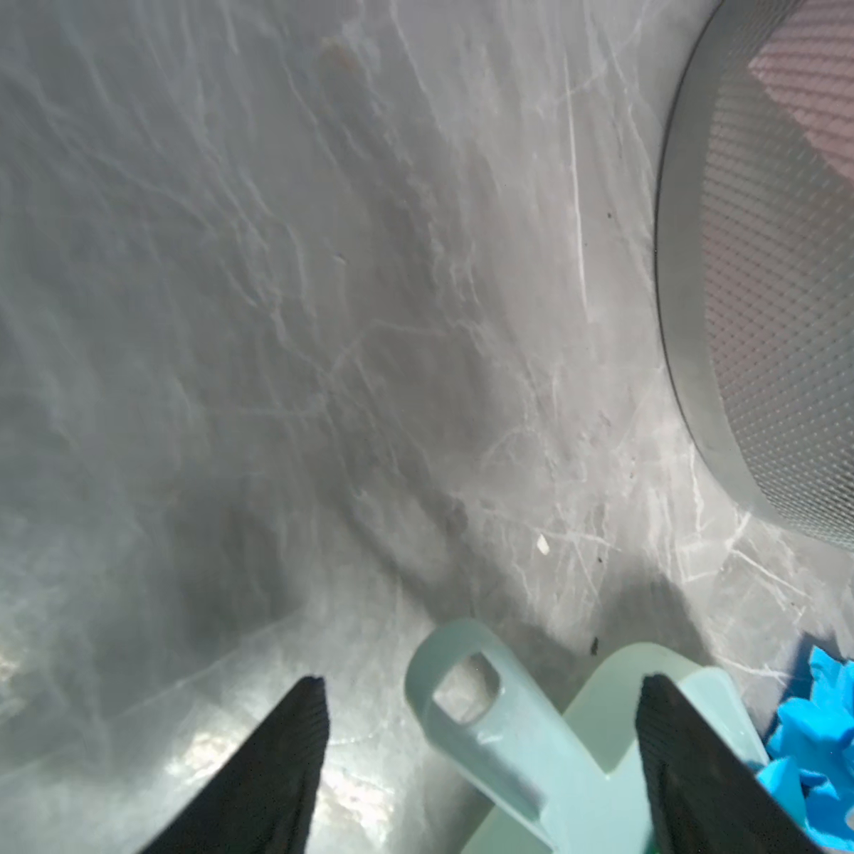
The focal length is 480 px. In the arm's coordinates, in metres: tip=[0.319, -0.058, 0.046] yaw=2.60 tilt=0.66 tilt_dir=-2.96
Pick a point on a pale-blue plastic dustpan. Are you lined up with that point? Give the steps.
Pale-blue plastic dustpan: at (555, 769)
Spot straight below the gripper: (413, 633)
Gap right in the image ≈ 0.027 m
Gap up in the image ≈ -0.028 m
Image right, in the arm's axes = (cos(yaw), sin(yaw)) = (cos(2.60), sin(2.60)) = (-0.857, 0.516)
Image up, in the arm's axes = (-sin(yaw), cos(yaw)) = (-0.516, -0.857)
Move = gap right × image right + gap up × image up = 0.027 × (-0.857, 0.516) + (-0.028) × (-0.516, -0.857) = (-0.009, 0.038) m
New position = tip + move = (0.319, -0.058) + (-0.009, 0.038) = (0.310, -0.020) m
Length of the move = √((-0.009)² + 0.038²) = 0.039 m
Lined up (within 0.02 m)? 0.039 ≥ 0.02, so no
